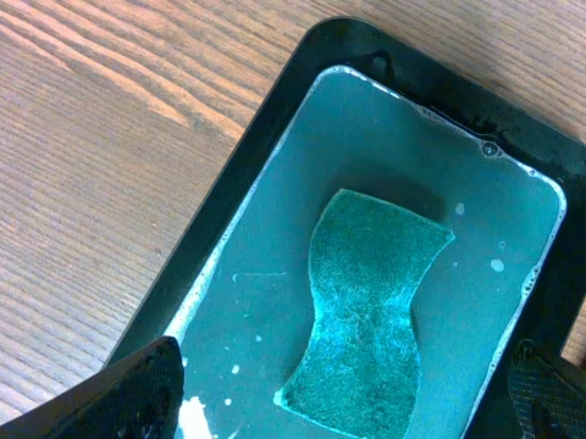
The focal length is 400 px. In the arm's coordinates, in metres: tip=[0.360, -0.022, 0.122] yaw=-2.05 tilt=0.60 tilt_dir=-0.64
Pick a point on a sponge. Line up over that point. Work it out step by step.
Sponge: at (369, 304)
Where the gripper would land: (321, 315)
Gap right in the picture ≈ 0.023 m
Gap up in the picture ≈ 0.005 m
Picture right, in the arm's axes = (cos(yaw), sin(yaw)) = (cos(-2.05), sin(-2.05)) = (-0.461, -0.887)
Picture up, in the arm's axes = (-sin(yaw), cos(yaw)) = (0.887, -0.461)
Move = gap right × picture right + gap up × picture up = 0.023 × (-0.461, -0.887) + 0.005 × (0.887, -0.461) = (-0.006, -0.023) m
Target = tip + move = (0.360, -0.022) + (-0.006, -0.023) = (0.354, -0.045) m
Length of the move = √((-0.006)² + (-0.023)²) = 0.024 m
Lined up already (within 0.02 m)? 0.024 ≥ 0.02, so no
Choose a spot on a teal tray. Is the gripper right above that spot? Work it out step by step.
Teal tray: at (259, 232)
Where the gripper would land: (321, 315)
Gap right in the picture ≈ -0.035 m
Gap up in the picture ≈ 0.043 m
Picture right, in the arm's axes = (cos(yaw), sin(yaw)) = (cos(-2.05), sin(-2.05)) = (-0.461, -0.887)
Picture up, in the arm's axes = (-sin(yaw), cos(yaw)) = (0.887, -0.461)
Move = gap right × picture right + gap up × picture up = -0.035 × (-0.461, -0.887) + 0.043 × (0.887, -0.461) = (0.054, 0.011) m
Target = tip + move = (0.360, -0.022) + (0.054, 0.011) = (0.414, -0.011) m
Length of the move = √(0.054² + 0.011²) = 0.055 m
Lined up (within 0.02 m)? 0.055 ≥ 0.02, so no
